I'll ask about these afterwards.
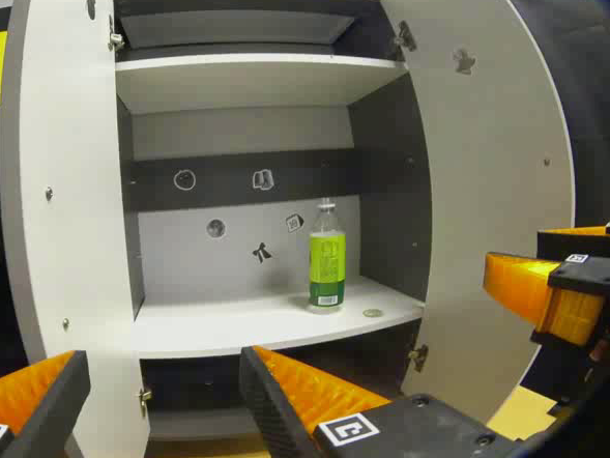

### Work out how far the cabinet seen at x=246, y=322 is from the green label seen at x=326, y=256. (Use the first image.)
18.2 cm

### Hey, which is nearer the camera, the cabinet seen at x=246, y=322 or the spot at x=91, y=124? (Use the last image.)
The spot at x=91, y=124

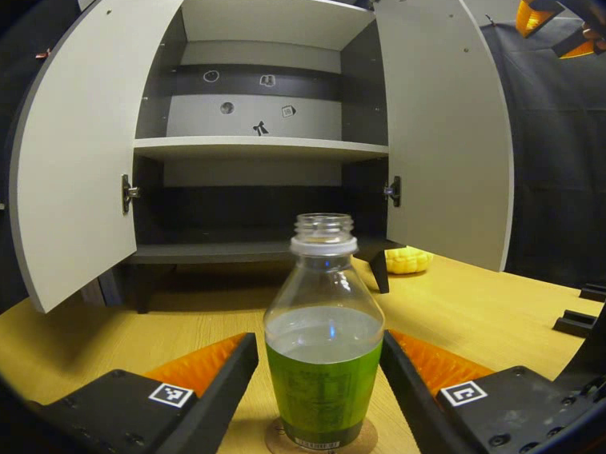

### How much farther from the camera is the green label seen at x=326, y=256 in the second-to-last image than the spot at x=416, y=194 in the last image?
17.4 cm

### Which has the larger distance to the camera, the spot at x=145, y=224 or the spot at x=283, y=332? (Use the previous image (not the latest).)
The spot at x=145, y=224

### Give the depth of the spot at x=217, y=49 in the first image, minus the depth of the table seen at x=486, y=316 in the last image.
25.7 cm

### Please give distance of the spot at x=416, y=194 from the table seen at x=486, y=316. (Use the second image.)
30.3 cm

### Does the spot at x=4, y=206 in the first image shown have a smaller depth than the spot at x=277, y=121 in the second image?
Yes

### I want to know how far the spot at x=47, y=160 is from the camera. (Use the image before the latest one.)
15.6 cm

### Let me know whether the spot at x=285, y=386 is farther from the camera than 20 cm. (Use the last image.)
No

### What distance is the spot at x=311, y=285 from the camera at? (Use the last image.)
12.1 cm

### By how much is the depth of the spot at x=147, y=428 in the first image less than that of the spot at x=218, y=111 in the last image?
20.8 cm

